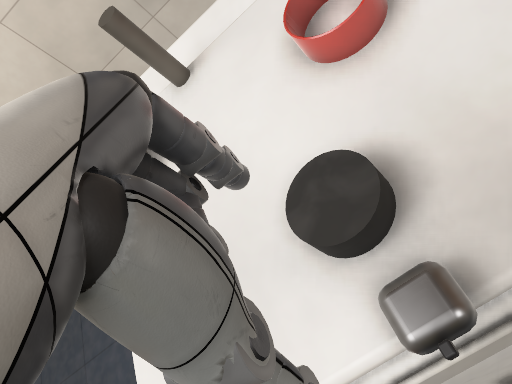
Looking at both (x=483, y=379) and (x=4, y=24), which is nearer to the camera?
(x=483, y=379)

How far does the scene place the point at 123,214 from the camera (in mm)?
87

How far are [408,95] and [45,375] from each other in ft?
6.97

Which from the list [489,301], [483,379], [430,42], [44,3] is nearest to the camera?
[489,301]

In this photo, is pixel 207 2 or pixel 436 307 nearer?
pixel 436 307

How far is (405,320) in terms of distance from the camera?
28.1 cm

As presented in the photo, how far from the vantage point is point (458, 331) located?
270 mm

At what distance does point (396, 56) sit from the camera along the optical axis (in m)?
0.41

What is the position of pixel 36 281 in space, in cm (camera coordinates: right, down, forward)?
(-3.2, 1.3, 6.4)

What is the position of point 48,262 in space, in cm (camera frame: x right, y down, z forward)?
(-3.2, 1.1, 6.7)

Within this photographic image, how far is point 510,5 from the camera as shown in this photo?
0.36 metres

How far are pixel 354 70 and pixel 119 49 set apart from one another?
1140 mm

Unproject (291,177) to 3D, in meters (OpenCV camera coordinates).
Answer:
(0.035, -0.014, 0.428)

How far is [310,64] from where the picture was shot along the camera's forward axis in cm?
47.3

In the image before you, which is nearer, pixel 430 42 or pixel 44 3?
pixel 430 42

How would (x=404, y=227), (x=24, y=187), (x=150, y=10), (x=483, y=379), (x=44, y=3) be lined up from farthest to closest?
(x=150, y=10) > (x=44, y=3) > (x=483, y=379) > (x=404, y=227) > (x=24, y=187)

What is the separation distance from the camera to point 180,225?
0.09 meters

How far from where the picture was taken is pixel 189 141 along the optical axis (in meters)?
0.16

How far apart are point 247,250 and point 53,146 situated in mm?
352

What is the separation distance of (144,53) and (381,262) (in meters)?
0.39

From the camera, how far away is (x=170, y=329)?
0.09 metres

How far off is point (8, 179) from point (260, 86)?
0.46 m

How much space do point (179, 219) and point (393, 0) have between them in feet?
1.41
